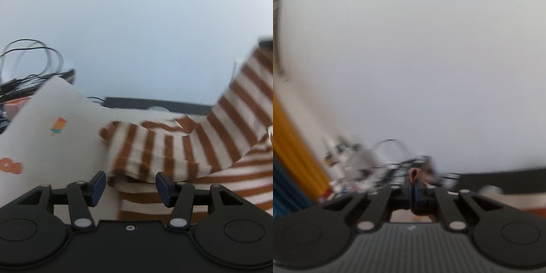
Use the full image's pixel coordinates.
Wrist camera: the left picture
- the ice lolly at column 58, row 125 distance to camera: 311 mm
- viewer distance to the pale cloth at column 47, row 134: 286 mm
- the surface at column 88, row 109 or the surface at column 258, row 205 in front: The surface at column 258, row 205
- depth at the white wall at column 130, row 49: 417 mm
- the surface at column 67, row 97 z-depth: 352 mm
